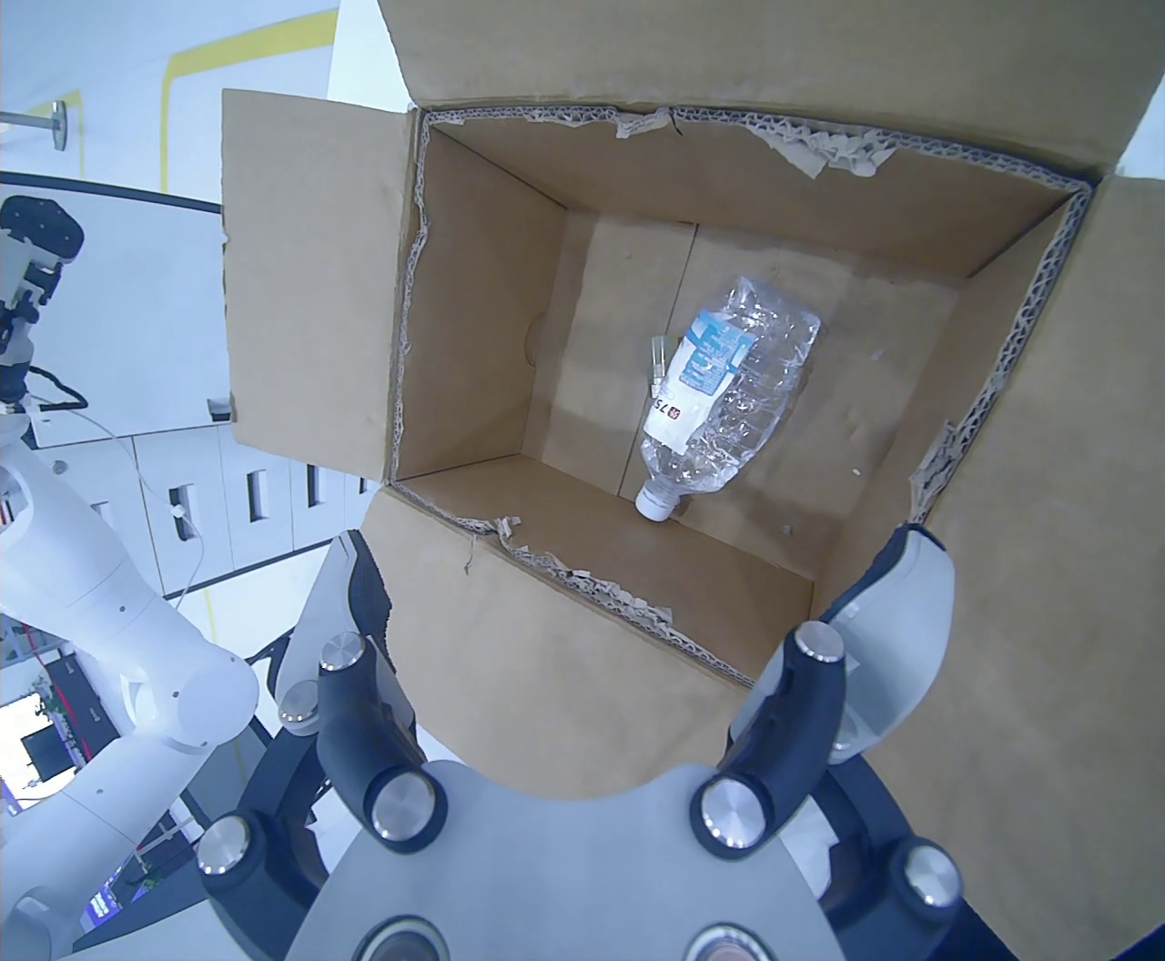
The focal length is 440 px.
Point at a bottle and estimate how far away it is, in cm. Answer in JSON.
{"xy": [734, 371], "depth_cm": 28.8}
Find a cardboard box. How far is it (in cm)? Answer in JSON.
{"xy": [450, 288], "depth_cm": 29.8}
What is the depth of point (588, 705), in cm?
23.5
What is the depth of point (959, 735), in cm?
14.5
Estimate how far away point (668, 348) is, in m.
0.352
